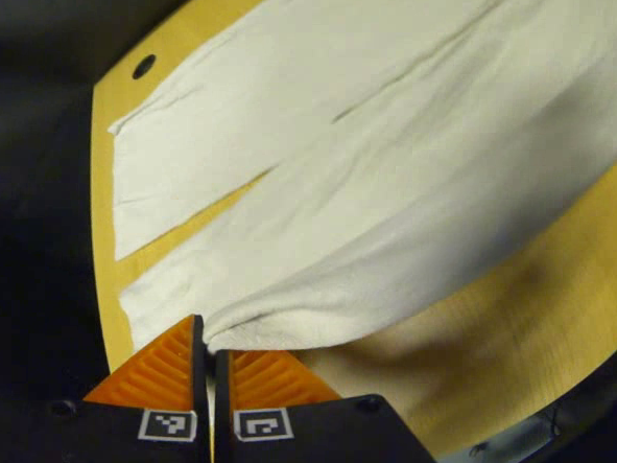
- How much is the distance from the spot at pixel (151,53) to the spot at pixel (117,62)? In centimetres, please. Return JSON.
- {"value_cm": 12.0}
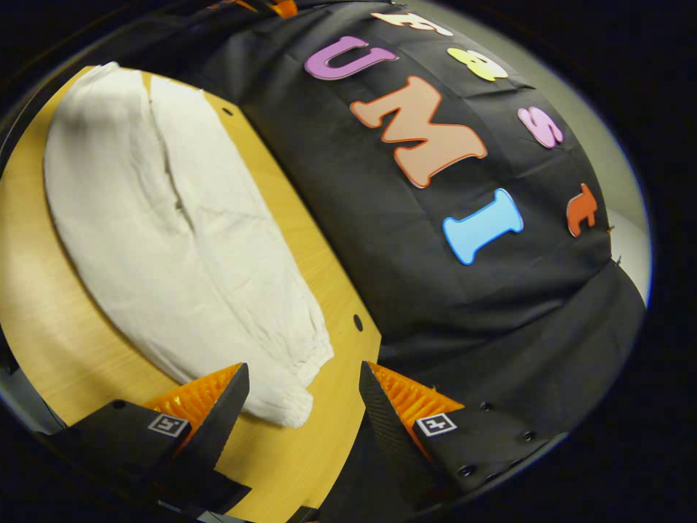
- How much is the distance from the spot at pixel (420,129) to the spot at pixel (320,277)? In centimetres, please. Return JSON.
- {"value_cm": 57.2}
